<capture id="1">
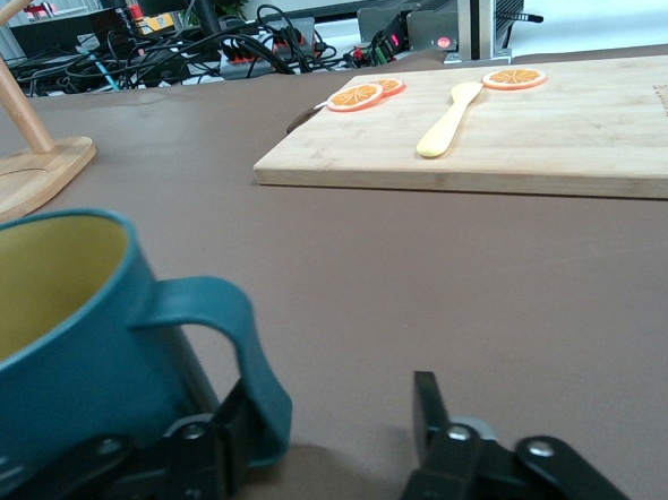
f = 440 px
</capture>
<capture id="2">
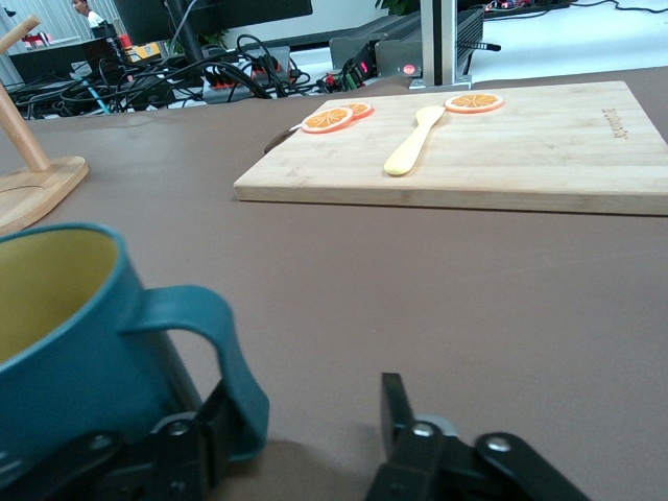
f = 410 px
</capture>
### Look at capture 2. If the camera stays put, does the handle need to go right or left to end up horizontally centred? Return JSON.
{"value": "right"}

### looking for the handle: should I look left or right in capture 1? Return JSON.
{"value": "left"}

